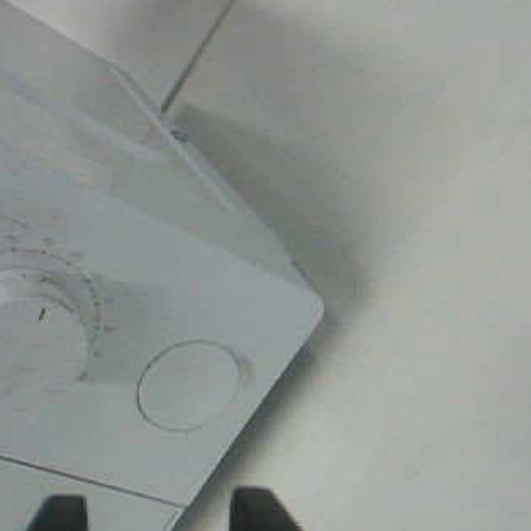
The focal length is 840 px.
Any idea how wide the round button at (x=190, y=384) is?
3.4 centimeters
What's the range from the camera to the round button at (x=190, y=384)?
27.4 centimeters
